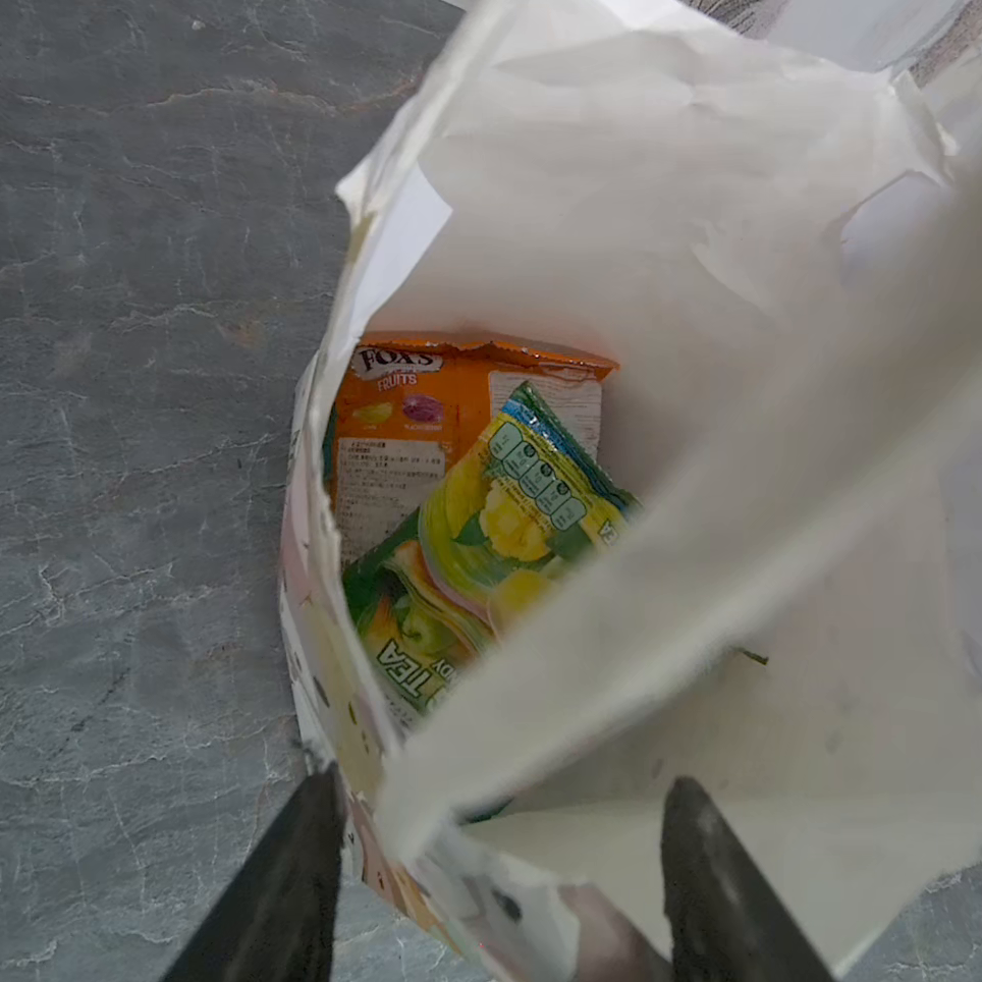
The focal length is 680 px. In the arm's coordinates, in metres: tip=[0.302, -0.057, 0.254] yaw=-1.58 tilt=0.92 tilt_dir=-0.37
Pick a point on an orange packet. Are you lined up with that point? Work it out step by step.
Orange packet: at (424, 391)
Going straight down, the gripper lands at: (497, 811)
Gap right in the picture ≈ 0.043 m (measured in the arm's xy plane; from this camera angle, the point appears left of the landing spot)
Gap up in the picture ≈ 0.133 m
Picture right, in the arm's axes = (cos(yaw), sin(yaw)) = (cos(-1.58), sin(-1.58)) = (-0.009, -1.000)
Picture up, in the arm's axes = (-sin(yaw), cos(yaw)) = (1.000, -0.009)
Move = gap right × picture right + gap up × picture up = 0.043 × (-0.009, -1.000) + 0.133 × (1.000, -0.009) = (0.133, -0.044) m
Target = tip + move = (0.302, -0.057) + (0.133, -0.044) = (0.435, -0.101) m
Length of the move = √(0.133² + (-0.044)²) = 0.140 m
Lined up (within 0.02 m)? 0.140 ≥ 0.02, so no
